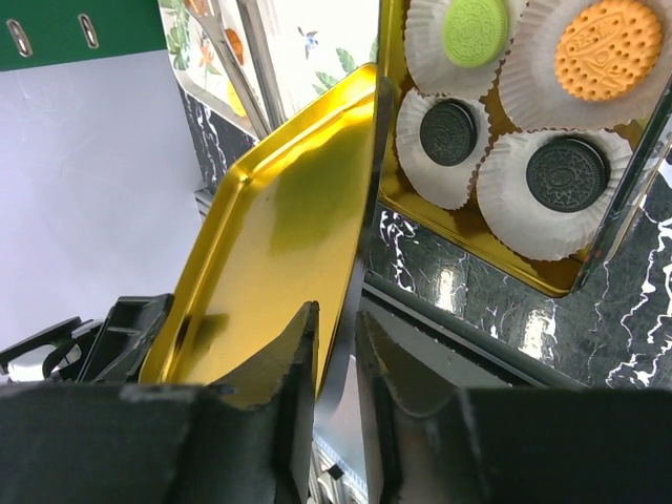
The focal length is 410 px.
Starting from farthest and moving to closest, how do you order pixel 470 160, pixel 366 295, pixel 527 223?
pixel 366 295 > pixel 470 160 > pixel 527 223

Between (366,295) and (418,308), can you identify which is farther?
(366,295)

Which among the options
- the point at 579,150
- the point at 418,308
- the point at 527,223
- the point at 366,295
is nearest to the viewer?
the point at 579,150

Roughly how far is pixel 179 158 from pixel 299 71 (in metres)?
0.451

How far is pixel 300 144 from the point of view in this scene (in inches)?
10.37

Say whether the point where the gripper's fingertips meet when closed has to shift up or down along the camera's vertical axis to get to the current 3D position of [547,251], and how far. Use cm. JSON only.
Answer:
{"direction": "up", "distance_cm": 2.3}

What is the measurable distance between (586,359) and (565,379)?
3.1cm

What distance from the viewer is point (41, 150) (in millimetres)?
640

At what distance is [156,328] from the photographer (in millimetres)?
257

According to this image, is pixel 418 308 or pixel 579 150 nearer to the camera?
pixel 579 150

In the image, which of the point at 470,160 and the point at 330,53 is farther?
the point at 330,53

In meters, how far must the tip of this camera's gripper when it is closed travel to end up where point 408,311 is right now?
0.318

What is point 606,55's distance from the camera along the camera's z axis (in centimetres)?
20.6

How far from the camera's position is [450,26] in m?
0.267

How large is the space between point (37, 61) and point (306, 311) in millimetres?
615

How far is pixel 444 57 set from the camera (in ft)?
0.921

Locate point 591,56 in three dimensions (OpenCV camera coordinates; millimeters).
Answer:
(130, -104, 210)

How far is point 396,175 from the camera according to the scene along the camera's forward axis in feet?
1.113

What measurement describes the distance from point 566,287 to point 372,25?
245 millimetres

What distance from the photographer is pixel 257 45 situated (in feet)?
1.370

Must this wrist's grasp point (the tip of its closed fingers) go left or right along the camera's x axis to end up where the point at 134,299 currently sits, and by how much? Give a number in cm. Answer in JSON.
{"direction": "left", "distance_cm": 14.5}

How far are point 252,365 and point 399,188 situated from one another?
0.890ft

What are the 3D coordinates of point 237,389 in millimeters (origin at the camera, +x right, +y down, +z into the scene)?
(-18, 23, 71)

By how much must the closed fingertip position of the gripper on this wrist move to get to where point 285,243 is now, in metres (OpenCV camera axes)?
(-0.028, -0.027, 0.076)

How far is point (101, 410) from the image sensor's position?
0.106ft

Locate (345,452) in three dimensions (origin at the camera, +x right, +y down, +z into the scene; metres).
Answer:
(0.010, 0.344, 0.721)

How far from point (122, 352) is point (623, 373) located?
355 millimetres
